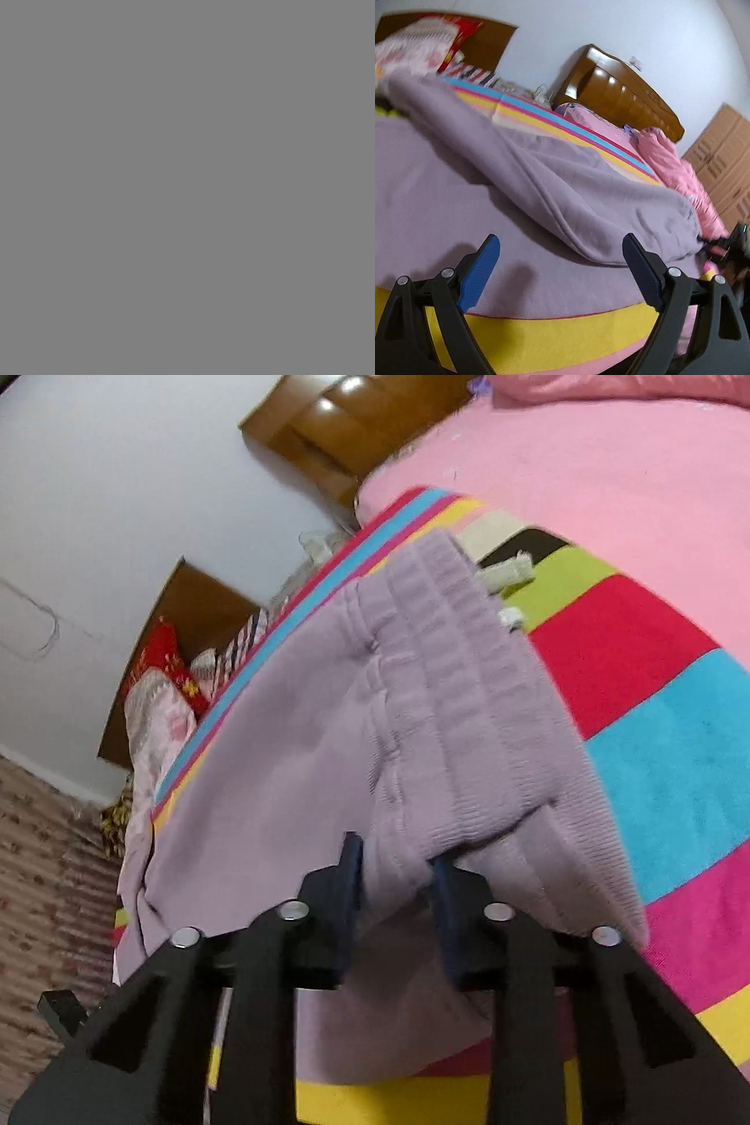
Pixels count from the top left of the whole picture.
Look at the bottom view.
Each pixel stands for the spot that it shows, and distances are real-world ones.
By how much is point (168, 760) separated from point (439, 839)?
142.4 centimetres

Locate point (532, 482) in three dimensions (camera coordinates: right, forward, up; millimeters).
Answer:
(210, 350, 371)

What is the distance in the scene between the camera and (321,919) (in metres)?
0.08

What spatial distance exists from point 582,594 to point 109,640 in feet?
6.98

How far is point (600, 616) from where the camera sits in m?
0.13

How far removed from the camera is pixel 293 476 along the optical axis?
120.3 cm

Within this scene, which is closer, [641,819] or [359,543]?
[641,819]

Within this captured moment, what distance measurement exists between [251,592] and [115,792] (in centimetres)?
188.8

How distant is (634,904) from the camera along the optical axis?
0.08m

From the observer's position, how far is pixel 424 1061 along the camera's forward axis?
10.3 cm

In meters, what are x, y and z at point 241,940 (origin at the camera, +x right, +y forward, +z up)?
(-0.030, 0.067, -0.042)

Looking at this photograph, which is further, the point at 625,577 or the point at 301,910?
the point at 625,577

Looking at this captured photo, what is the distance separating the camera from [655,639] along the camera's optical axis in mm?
106

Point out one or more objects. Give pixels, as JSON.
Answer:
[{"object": "smooth pink sheet", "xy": [649, 491]}]

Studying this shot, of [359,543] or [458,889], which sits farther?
[359,543]

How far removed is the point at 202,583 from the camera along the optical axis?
4.693 feet

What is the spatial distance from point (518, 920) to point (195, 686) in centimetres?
162.1

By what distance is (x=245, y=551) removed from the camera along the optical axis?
1.41 meters
